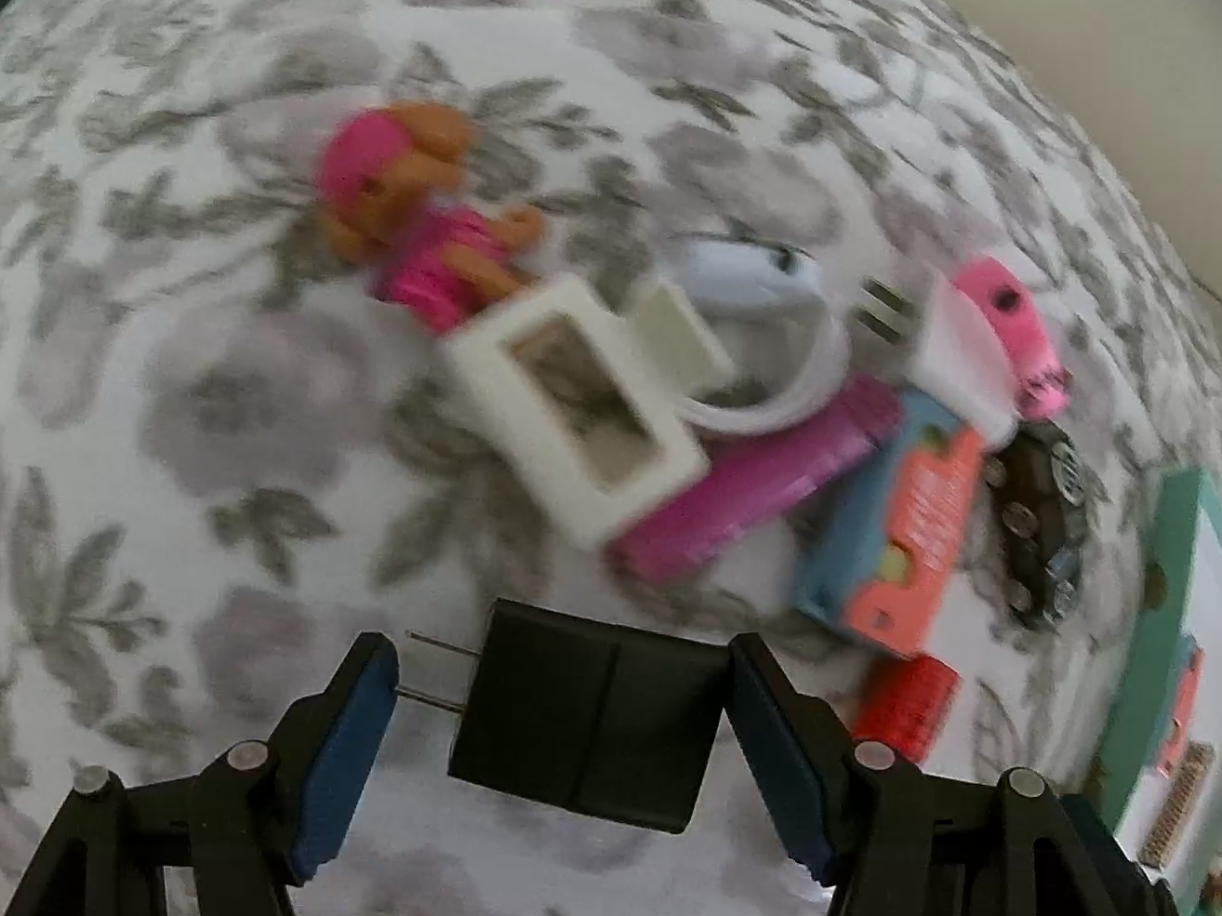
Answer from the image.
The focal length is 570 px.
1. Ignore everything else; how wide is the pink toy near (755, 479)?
1.9 cm
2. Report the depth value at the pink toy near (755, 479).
12.6 cm
